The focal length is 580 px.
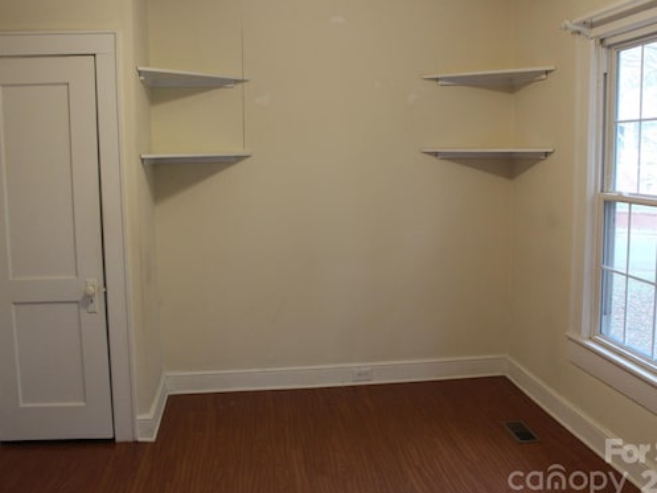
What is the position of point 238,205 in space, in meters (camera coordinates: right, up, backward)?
(-0.56, 0.25, -3.58)

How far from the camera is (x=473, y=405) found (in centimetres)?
350

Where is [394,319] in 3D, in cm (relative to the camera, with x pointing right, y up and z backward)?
(43, -48, -382)

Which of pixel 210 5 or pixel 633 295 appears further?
pixel 210 5

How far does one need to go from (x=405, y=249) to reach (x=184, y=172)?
1478 mm

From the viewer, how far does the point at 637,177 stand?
2701 millimetres

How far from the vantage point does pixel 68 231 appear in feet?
9.55

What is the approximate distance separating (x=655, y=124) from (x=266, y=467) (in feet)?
7.84

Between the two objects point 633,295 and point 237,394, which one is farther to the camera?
point 237,394

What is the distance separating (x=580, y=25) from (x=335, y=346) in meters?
2.32

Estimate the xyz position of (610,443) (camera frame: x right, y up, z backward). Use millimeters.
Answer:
(1356, -948, -2833)

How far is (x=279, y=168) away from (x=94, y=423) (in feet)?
5.83

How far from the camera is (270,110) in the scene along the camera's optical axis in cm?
352

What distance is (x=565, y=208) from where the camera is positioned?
3.16 meters

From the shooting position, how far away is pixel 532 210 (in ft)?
11.6

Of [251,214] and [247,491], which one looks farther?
[251,214]

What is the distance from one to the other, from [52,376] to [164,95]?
1.69 meters

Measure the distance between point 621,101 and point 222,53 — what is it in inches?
86.4

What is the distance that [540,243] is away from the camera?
136 inches

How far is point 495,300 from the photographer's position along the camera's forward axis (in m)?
3.90

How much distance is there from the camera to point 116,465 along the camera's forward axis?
112 inches
